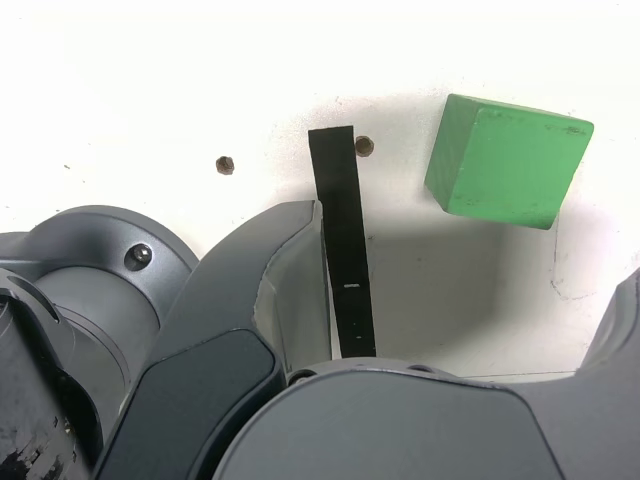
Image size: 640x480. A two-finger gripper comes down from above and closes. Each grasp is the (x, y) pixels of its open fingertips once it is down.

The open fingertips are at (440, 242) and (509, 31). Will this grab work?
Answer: Yes

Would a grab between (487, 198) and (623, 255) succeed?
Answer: No

